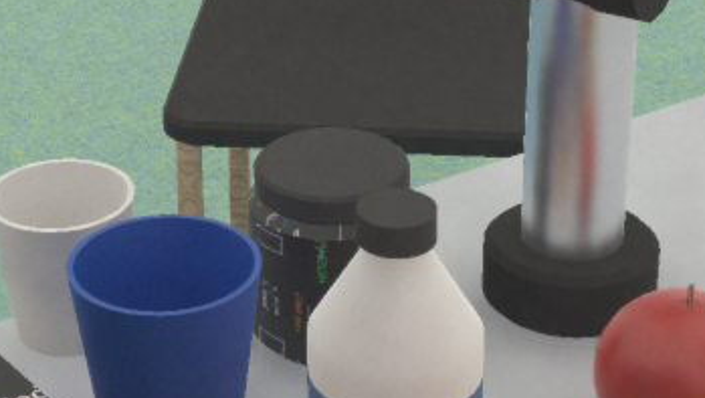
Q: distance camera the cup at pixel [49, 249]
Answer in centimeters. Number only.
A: 90.4
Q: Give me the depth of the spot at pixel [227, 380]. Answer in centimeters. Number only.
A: 83.2
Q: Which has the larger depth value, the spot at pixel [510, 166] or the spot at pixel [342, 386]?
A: spot at pixel [510, 166]
